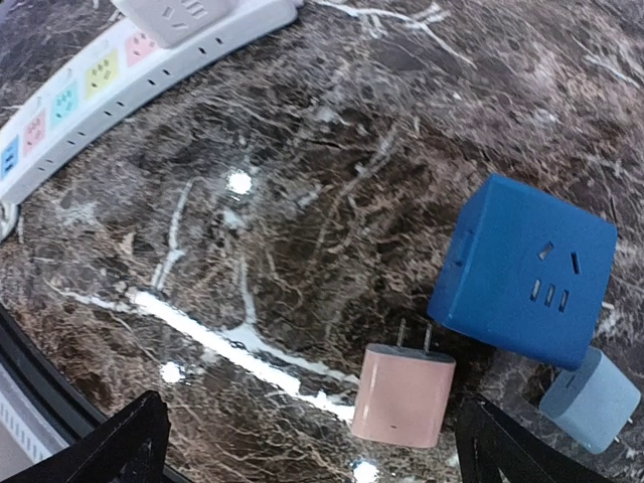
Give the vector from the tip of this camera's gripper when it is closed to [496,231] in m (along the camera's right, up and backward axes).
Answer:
(0.062, 0.055, -0.013)

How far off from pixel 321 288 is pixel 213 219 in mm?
75

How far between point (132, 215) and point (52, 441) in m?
0.22

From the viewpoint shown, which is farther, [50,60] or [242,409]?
[50,60]

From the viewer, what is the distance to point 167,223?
20.3 cm

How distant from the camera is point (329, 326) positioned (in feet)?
0.57

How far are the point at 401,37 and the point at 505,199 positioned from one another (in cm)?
13.8

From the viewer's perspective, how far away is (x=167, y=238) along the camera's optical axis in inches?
7.91

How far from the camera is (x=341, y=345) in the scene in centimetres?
17.1

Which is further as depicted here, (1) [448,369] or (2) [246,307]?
(2) [246,307]

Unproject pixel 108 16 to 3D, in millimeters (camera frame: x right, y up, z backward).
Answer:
(-207, 229, -255)

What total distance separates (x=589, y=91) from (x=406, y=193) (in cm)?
14.7

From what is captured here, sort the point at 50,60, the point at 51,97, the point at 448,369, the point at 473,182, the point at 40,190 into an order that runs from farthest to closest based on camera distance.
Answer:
the point at 50,60 → the point at 40,190 → the point at 51,97 → the point at 473,182 → the point at 448,369

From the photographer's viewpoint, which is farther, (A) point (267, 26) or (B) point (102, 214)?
(B) point (102, 214)

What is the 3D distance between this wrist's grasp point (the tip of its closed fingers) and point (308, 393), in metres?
0.08

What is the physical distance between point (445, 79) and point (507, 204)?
108 mm

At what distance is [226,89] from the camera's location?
0.677ft

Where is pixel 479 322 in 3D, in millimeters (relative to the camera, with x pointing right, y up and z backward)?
(56, -27, -104)

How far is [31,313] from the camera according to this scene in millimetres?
226

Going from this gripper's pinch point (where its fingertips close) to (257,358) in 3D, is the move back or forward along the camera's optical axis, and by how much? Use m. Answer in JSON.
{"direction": "forward", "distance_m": 0.086}

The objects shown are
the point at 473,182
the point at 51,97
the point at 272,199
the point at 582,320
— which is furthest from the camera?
the point at 51,97

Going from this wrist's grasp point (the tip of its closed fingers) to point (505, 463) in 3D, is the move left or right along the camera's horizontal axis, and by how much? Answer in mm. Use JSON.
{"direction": "right", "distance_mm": 47}

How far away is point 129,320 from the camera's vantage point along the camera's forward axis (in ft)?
0.66

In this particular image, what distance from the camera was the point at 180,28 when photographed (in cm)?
17.0

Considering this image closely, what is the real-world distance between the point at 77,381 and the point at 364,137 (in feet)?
0.87

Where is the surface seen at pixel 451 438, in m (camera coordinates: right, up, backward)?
(0.073, -0.104, -0.152)

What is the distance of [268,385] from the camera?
17.6 cm
